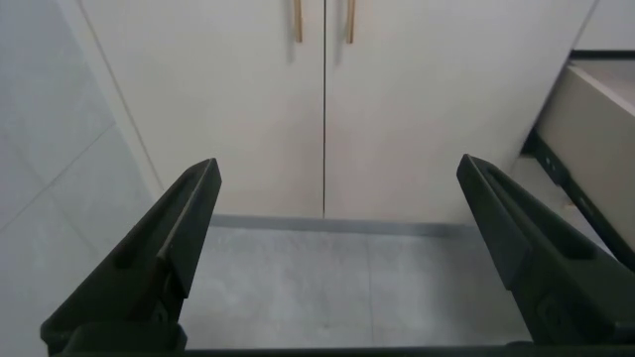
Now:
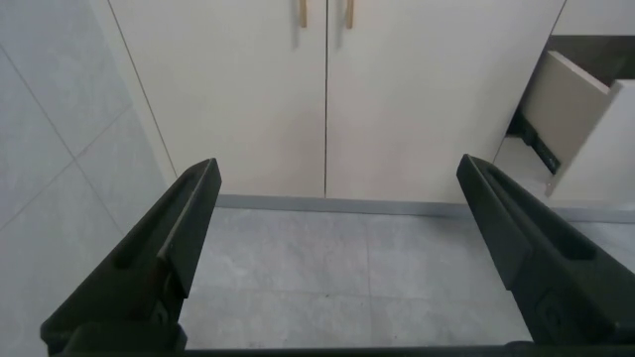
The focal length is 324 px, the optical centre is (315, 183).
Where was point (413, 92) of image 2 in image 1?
[419, 110]
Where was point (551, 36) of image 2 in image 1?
[573, 50]
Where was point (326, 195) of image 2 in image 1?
[325, 215]
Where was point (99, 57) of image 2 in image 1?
[76, 73]
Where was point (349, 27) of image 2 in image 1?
[350, 42]
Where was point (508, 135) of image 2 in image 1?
[523, 155]
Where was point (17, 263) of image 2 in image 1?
out of view
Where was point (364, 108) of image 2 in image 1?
[366, 127]
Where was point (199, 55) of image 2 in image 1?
[186, 70]
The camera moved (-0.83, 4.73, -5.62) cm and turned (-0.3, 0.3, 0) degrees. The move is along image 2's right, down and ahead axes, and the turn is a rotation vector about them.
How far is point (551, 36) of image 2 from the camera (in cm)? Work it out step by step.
In image 1: (573, 50)
Lens distortion: small
Without the rotation = (573, 50) rotated by (0.3, -0.3, 0) degrees = (571, 49)
Disparity in x = 571 - 551 = 20 px
Pixels from centre = 571 - 315 = 256 px
Depth = (focal length * move right - pixels from centre * move ahead) / disparity = (324 * (-0.83) - 256 * (-5.62)) / 20 = (-268.92 - (-1438.72)) / 20 = 1169.8 / 20 = 58.5 cm
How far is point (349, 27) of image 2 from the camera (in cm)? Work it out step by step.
In image 1: (350, 42)
Lens distortion: small
Without the rotation = (350, 42) rotated by (0.3, -0.3, 0) degrees = (348, 40)
Disparity in y = 40 - 27 = 13 px
Pixels from centre = 40 - 183 = -143 px
Depth = (focal length * move down - pixels from centre * move ahead) / disparity = (324 * 4.73 - (-143) * (-5.62)) / 13 = (1532.52 - 803.66) / 13 = 728.86 / 13 = 56.1 cm
